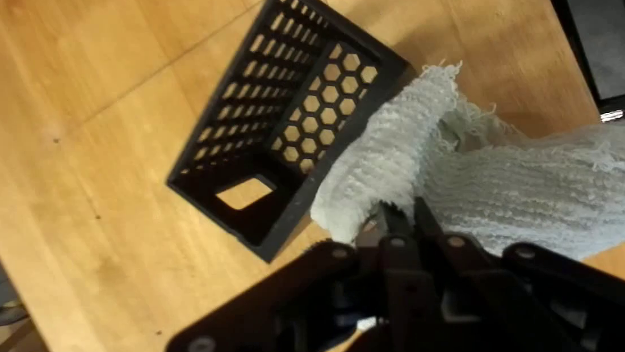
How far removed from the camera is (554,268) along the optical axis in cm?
11.1

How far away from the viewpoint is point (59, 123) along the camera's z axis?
1.398 ft

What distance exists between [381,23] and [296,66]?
7.7cm

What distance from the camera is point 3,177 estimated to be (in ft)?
1.510

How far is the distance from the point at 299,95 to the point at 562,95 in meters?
0.200

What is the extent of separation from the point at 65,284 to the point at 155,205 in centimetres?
15.5

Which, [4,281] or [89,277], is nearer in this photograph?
[89,277]

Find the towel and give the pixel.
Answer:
[541, 193]

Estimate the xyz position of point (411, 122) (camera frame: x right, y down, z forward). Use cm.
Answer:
(4.2, -2.2, 17.4)

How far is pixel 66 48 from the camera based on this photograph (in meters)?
0.407

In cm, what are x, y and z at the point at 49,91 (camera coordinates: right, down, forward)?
(-26.1, -8.4, 42.2)

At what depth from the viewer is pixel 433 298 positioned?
9.4 cm

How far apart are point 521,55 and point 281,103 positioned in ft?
0.605

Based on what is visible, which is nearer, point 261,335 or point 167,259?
point 261,335

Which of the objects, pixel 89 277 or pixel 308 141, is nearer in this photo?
pixel 308 141

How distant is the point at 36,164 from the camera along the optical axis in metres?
0.445

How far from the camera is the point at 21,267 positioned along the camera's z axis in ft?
1.572

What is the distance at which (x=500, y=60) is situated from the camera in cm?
30.5
